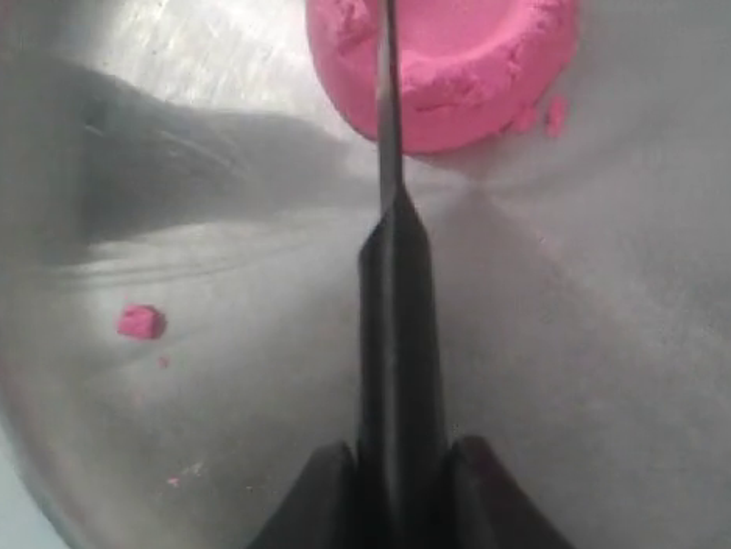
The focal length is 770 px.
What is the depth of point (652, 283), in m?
0.192
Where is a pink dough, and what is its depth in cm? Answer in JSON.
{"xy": [477, 58], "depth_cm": 18.0}
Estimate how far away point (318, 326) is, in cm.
19.6
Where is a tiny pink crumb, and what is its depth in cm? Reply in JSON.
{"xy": [142, 323], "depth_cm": 19.7}
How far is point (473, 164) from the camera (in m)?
0.198
